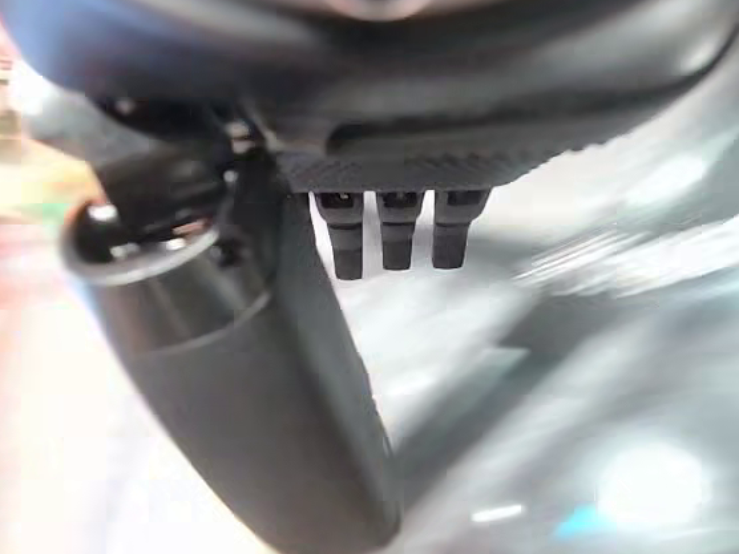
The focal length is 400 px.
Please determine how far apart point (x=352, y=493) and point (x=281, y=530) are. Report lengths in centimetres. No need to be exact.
2 centimetres
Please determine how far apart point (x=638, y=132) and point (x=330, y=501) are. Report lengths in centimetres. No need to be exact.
31 centimetres
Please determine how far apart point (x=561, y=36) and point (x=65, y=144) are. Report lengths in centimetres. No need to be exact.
6 centimetres
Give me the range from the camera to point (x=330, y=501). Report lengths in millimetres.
84 millimetres
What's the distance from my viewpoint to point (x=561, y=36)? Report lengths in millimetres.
44 millimetres
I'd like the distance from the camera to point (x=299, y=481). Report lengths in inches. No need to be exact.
3 inches
